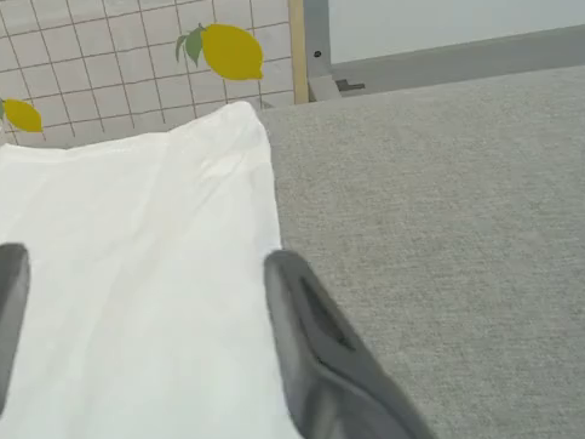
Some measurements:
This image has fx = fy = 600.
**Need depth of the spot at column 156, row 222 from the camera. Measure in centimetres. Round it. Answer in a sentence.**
The distance from the camera to the spot at column 156, row 222 comes out to 27 cm.

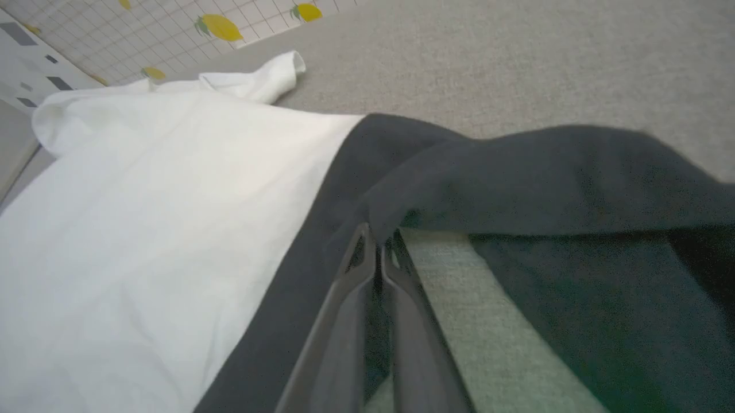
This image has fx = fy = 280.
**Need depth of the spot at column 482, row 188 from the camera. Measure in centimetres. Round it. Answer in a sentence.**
The distance from the camera to the spot at column 482, row 188 comes out to 10 cm.

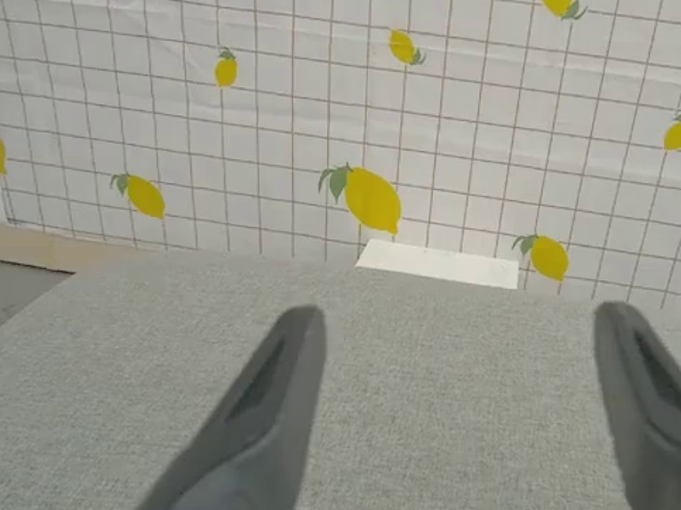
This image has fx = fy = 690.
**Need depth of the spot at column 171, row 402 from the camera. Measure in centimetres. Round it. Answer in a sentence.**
The distance from the camera to the spot at column 171, row 402 comes out to 34 cm.

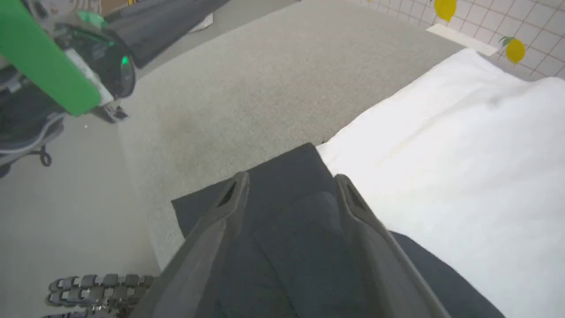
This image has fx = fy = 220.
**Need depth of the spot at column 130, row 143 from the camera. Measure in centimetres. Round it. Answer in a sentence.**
The distance from the camera to the spot at column 130, row 143 comes out to 25 cm.

